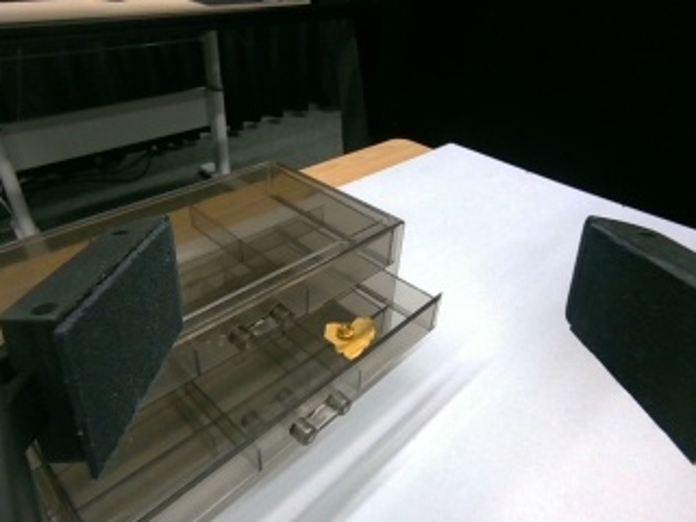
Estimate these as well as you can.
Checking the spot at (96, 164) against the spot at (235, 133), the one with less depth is the spot at (96, 164).
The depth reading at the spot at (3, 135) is 4.7 ft.
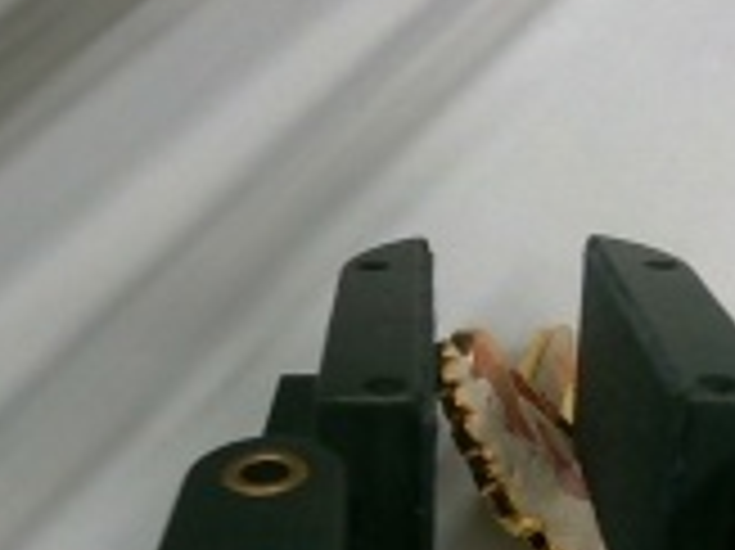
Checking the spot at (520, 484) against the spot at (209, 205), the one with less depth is the spot at (520, 484).
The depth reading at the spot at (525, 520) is 0.3 ft.
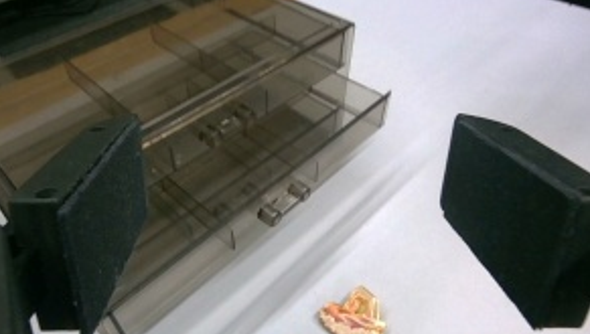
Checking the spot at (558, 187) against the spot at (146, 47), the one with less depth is the spot at (558, 187).
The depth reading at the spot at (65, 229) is 0.2 ft.
